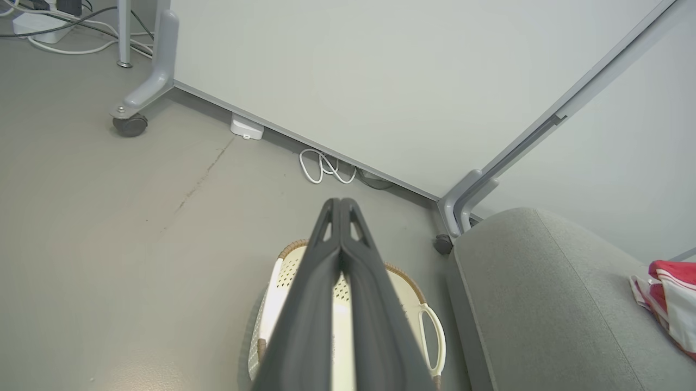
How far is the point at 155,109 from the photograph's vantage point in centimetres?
69.3

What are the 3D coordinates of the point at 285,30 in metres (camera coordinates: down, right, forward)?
(-0.370, -0.148, 0.612)

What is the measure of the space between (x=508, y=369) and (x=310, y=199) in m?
0.573

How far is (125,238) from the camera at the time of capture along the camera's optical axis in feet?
1.514

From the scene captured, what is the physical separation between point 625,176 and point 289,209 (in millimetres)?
1091

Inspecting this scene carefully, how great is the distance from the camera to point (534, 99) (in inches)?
27.71

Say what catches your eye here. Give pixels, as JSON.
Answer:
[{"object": "basket", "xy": [430, 325]}]

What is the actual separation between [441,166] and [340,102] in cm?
39.0

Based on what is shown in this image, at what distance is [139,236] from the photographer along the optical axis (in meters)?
0.475

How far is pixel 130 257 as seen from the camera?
446mm

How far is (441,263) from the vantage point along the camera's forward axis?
84.3cm

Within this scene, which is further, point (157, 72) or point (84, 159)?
point (157, 72)

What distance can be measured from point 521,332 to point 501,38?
2.071 feet

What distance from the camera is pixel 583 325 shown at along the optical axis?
1.324 ft

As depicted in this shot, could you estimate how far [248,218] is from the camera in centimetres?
61.2

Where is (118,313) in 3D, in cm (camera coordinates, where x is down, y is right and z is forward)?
(19.3, -35.2, 38.8)

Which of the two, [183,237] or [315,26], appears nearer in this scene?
[183,237]

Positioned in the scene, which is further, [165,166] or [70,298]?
[165,166]
